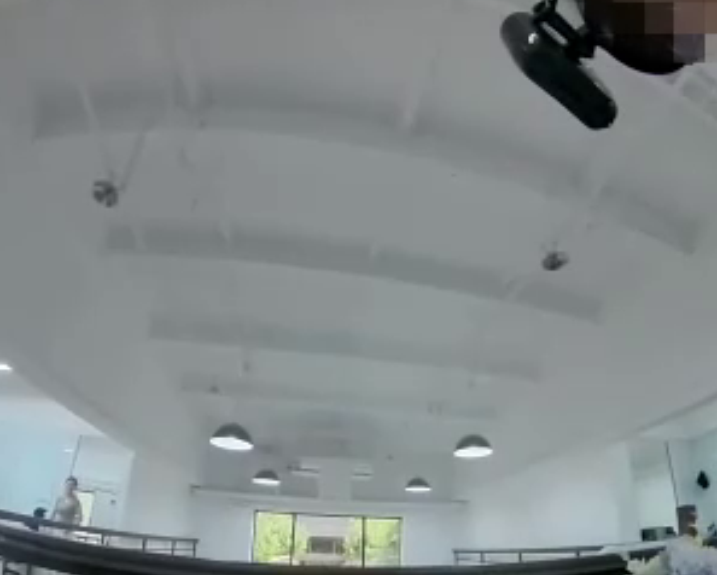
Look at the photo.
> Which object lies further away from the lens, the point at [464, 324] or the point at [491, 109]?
point at [464, 324]
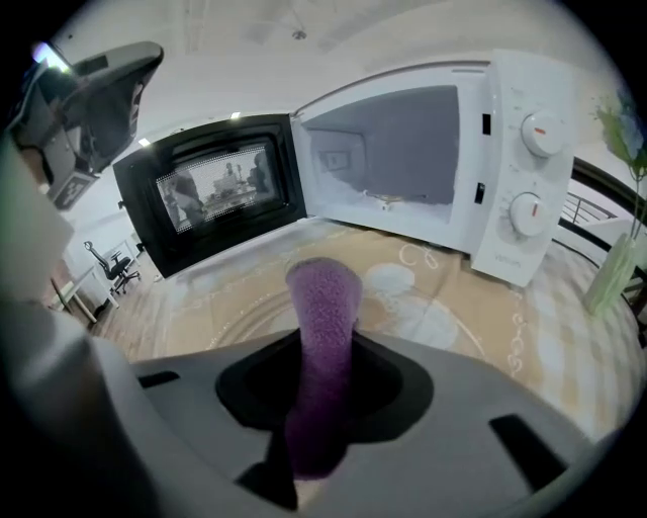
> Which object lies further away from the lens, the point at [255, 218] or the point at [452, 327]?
point at [255, 218]
